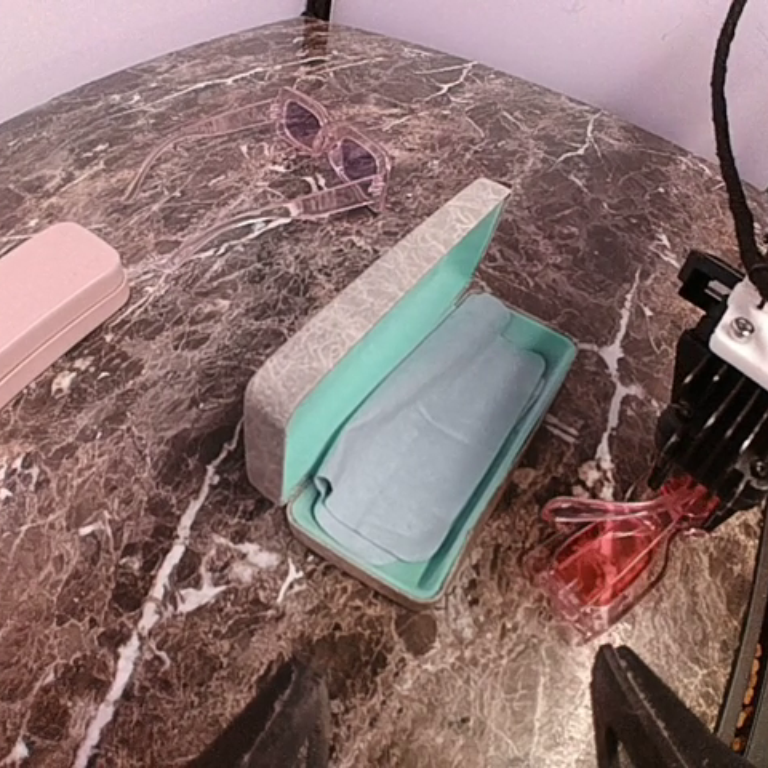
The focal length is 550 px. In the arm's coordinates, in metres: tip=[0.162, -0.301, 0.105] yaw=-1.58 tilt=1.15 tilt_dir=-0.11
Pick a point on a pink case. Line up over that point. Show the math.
Pink case: pixel (31, 304)
Going straight down, the gripper lands at: (403, 726)
Gap right in the image ≈ -0.193 m
Gap up in the image ≈ 0.148 m
Image right, in the arm's axes = (cos(yaw), sin(yaw)) = (cos(-1.58), sin(-1.58)) = (-0.009, -1.000)
Image up, in the arm's axes = (-sin(yaw), cos(yaw)) = (1.000, -0.009)
Move = gap right × image right + gap up × image up = -0.193 × (-0.009, -1.000) + 0.148 × (1.000, -0.009) = (0.150, 0.192) m
Goal = tip + move = (0.162, -0.301) + (0.150, 0.192) = (0.312, -0.109) m
Distance to move = √(0.150² + 0.192²) = 0.244 m
Lined up before the move (within 0.02 m)? 0.244 ≥ 0.02, so no
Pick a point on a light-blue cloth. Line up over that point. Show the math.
Light-blue cloth: pixel (400, 472)
Going straight down, the gripper lands at: (403, 726)
Gap right in the image ≈ -0.005 m
Gap up in the image ≈ 0.101 m
Image right, in the arm's axes = (cos(yaw), sin(yaw)) = (cos(-1.58), sin(-1.58)) = (-0.009, -1.000)
Image up, in the arm's axes = (-sin(yaw), cos(yaw)) = (1.000, -0.009)
Move = gap right × image right + gap up × image up = -0.005 × (-0.009, -1.000) + 0.101 × (1.000, -0.009) = (0.101, 0.004) m
Goal = tip + move = (0.162, -0.301) + (0.101, 0.004) = (0.263, -0.297) m
Distance to move = √(0.101² + 0.004²) = 0.101 m
Lined up before the move (within 0.02 m)? 0.101 ≥ 0.02, so no
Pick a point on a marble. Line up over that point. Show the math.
Marble: pixel (133, 588)
Going straight down, the gripper lands at: (403, 726)
Gap right in the image ≈ -0.104 m
Gap up in the image ≈ 0.038 m
Image right, in the arm's axes = (cos(yaw), sin(yaw)) = (cos(-1.58), sin(-1.58)) = (-0.009, -1.000)
Image up, in the arm's axes = (-sin(yaw), cos(yaw)) = (1.000, -0.009)
Move = gap right × image right + gap up × image up = -0.104 × (-0.009, -1.000) + 0.038 × (1.000, -0.009) = (0.039, 0.104) m
Goal = tip + move = (0.162, -0.301) + (0.039, 0.104) = (0.201, -0.197) m
Distance to move = √(0.039² + 0.104²) = 0.111 m
Lined up before the move (within 0.02 m)? 0.111 ≥ 0.02, so no
